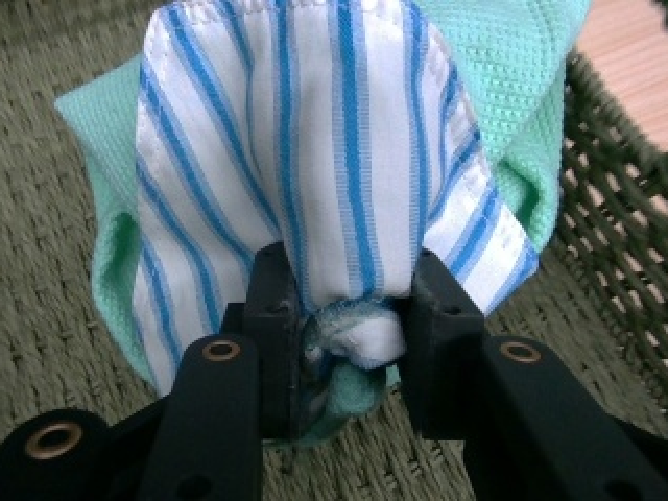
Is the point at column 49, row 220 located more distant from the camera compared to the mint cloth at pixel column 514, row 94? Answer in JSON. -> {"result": true}
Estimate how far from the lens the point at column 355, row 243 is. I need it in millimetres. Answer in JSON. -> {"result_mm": 84}
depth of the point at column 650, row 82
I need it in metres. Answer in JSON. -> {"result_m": 0.251}
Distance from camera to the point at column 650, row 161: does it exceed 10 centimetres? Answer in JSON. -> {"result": true}
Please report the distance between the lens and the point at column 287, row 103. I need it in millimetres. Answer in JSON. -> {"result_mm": 84}
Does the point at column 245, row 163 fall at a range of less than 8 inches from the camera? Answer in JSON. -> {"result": true}
